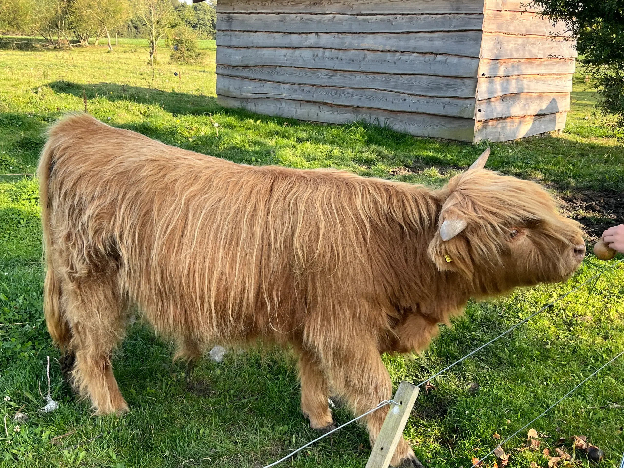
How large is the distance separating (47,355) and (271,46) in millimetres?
8805

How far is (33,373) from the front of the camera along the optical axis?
3.01 m

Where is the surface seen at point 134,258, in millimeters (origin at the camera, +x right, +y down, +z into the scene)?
(-959, 131, 2570)

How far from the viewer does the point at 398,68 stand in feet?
28.0

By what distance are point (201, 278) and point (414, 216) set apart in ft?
3.75

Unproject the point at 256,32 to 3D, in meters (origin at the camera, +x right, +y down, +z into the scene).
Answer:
(-1.24, -4.53, 10.71)

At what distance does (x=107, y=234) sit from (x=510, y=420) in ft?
8.49

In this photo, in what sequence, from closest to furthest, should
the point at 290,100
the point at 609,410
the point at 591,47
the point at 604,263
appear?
the point at 609,410 < the point at 604,263 < the point at 591,47 < the point at 290,100

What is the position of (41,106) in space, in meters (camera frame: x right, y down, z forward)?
(-5.35, -2.52, 9.42)

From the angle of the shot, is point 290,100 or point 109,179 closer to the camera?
point 109,179

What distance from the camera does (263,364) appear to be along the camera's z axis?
3.41 metres

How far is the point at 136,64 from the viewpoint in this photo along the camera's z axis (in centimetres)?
2156

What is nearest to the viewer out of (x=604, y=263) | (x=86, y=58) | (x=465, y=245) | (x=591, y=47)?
(x=465, y=245)

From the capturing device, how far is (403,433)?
2.80m

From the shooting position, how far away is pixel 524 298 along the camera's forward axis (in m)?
4.05

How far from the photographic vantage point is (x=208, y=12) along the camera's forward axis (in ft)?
187

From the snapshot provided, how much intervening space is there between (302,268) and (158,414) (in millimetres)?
1405

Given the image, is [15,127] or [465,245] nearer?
[465,245]

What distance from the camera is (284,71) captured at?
10297mm

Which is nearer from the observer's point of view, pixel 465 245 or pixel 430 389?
pixel 465 245

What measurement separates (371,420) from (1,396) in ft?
7.19

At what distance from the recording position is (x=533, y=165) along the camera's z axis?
685cm

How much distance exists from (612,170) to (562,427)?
16.8ft
